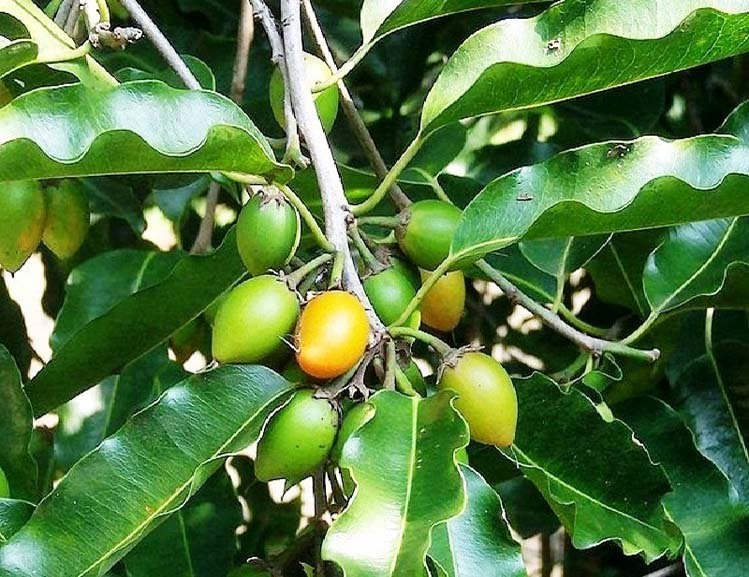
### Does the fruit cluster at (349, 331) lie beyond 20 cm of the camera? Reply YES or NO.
YES

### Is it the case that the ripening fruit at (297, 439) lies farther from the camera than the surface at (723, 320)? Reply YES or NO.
NO

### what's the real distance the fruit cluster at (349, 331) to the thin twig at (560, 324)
around 9.7 cm

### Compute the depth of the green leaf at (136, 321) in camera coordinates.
around 50.4 cm

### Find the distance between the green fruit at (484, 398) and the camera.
around 42.9 cm

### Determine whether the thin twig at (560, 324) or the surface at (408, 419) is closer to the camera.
the surface at (408, 419)

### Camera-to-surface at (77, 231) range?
around 49.2 cm

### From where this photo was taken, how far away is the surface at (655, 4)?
around 43.3 cm

